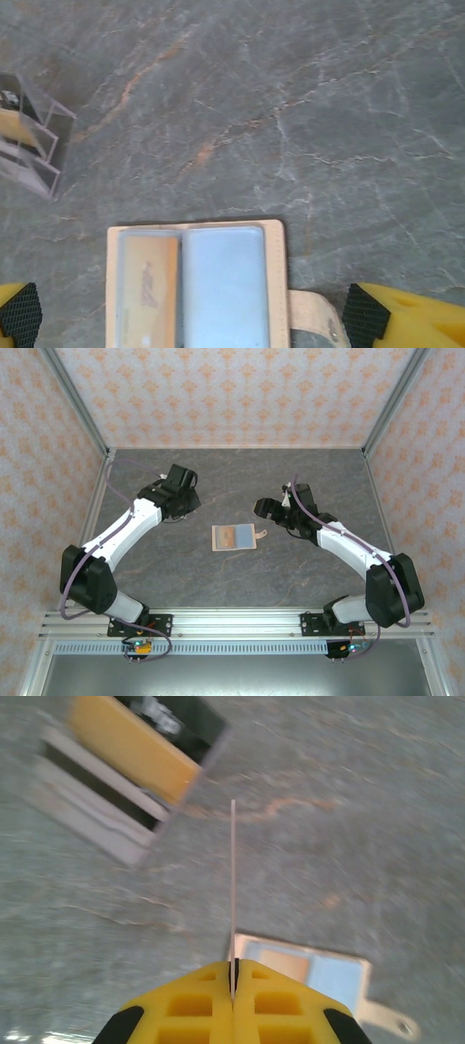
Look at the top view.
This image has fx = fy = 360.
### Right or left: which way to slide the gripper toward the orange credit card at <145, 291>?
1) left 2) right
1)

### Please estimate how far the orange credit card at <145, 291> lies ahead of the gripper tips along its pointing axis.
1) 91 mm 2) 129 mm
2)

